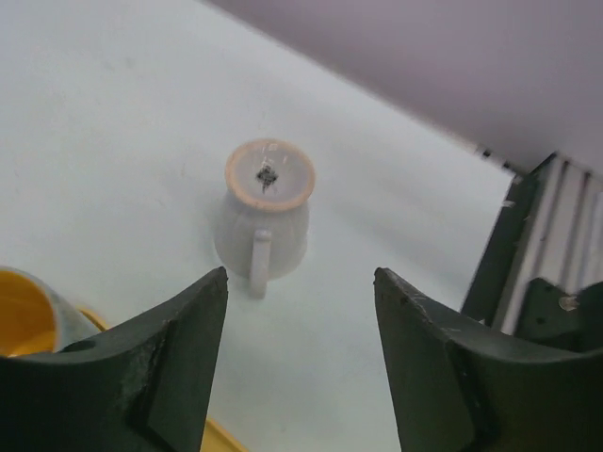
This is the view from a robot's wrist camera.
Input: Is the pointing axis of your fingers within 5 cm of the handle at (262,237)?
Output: nope
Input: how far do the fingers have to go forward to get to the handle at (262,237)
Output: 9.2 cm
